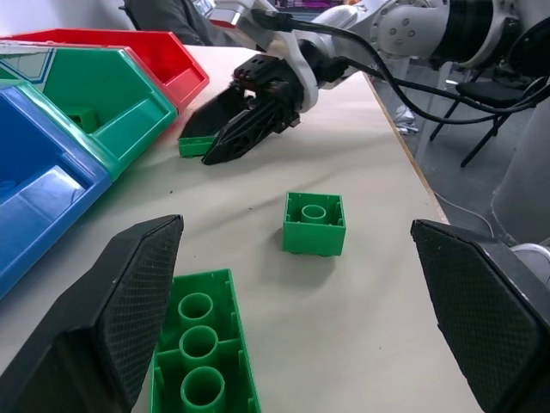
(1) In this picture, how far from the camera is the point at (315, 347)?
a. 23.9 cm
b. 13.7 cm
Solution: b. 13.7 cm
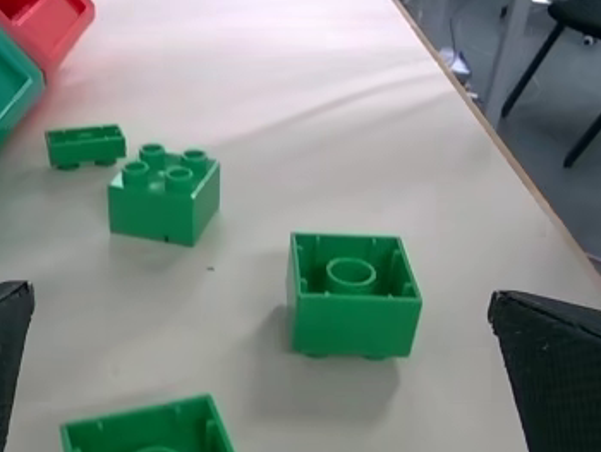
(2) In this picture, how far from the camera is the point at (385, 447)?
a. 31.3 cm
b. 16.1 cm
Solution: b. 16.1 cm
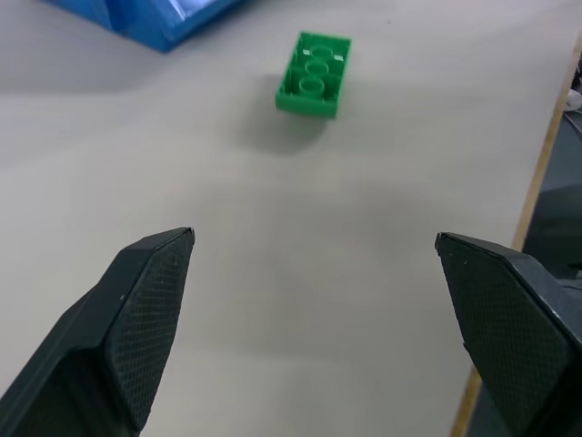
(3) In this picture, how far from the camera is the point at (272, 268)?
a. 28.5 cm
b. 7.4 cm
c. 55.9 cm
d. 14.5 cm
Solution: d. 14.5 cm
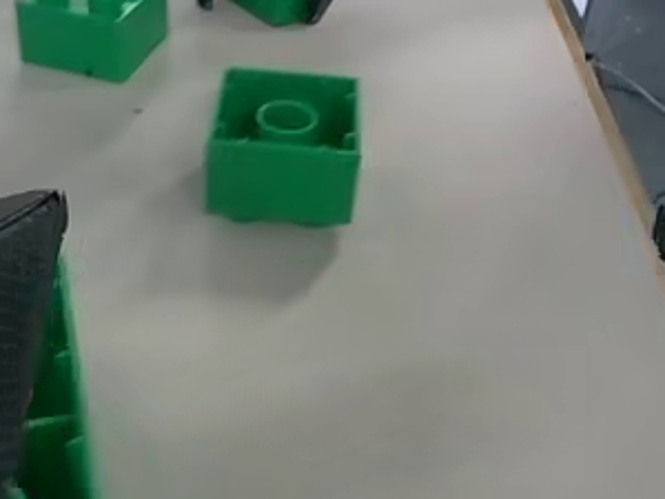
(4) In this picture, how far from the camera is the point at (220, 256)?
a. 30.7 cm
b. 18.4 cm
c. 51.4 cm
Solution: b. 18.4 cm
